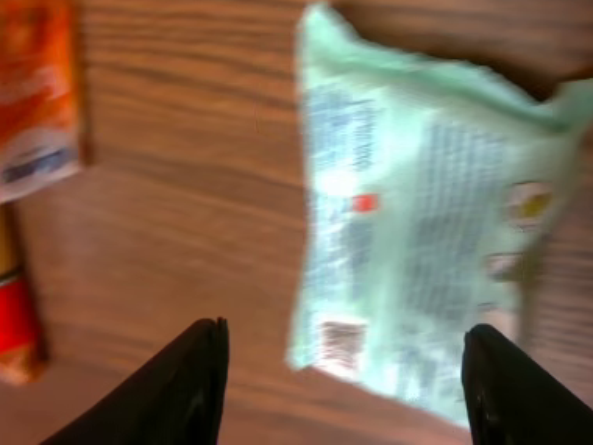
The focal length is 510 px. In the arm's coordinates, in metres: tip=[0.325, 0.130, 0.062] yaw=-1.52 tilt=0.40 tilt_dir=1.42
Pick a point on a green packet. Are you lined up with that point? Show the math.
Green packet: at (440, 155)
Going straight down, the gripper lands at: (424, 224)
Gap right in the picture ≈ 0.004 m
Gap up in the picture ≈ 0.021 m
Picture right, in the arm's axes = (cos(yaw), sin(yaw)) = (cos(-1.52), sin(-1.52)) = (0.051, -0.999)
Picture up, in the arm's axes = (-sin(yaw), cos(yaw)) = (0.999, 0.051)
Move = gap right × picture right + gap up × picture up = 0.004 × (0.051, -0.999) + 0.021 × (0.999, 0.051) = (0.021, -0.003) m
Goal = tip + move = (0.325, 0.130) + (0.021, -0.003) = (0.346, 0.127) m
Distance to move = √(0.021² + (-0.003)²) = 0.021 m
Lined up (within 0.02 m)? 0.021 ≥ 0.02, so no
